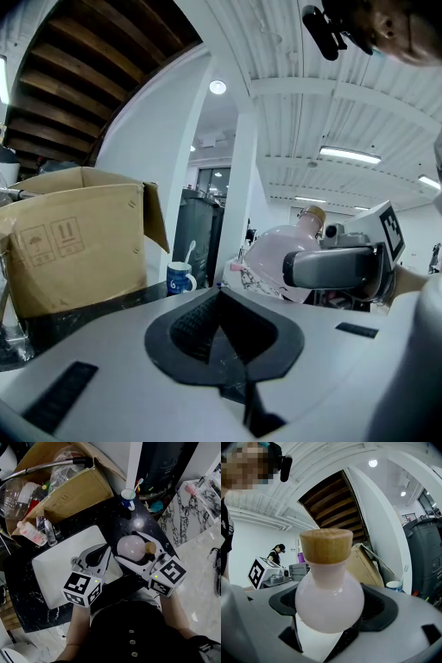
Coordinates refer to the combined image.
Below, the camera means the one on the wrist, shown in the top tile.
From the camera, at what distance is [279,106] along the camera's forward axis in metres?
1.469

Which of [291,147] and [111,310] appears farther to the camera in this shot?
[291,147]

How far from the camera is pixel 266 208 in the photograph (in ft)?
13.997

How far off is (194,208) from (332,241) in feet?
3.041

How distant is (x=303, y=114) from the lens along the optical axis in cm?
146.7

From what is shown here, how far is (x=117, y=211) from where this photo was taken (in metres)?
0.222

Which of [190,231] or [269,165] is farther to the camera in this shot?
[269,165]

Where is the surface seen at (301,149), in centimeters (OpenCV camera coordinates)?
(173.0, -153.8, 236.2)

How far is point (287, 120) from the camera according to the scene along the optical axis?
1.698 metres

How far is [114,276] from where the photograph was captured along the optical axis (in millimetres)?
247

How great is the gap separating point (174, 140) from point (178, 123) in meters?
0.141

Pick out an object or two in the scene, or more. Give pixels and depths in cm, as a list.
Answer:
- bottle (274, 253): 11.7 cm

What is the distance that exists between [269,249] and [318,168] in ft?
12.758

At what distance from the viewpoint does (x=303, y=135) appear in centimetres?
191.2

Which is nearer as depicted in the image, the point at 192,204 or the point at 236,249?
the point at 192,204

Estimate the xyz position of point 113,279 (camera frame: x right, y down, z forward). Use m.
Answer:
(-0.262, 0.144, 0.246)

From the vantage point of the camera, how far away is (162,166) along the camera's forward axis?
71.8cm

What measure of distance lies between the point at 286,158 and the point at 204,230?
9.441ft
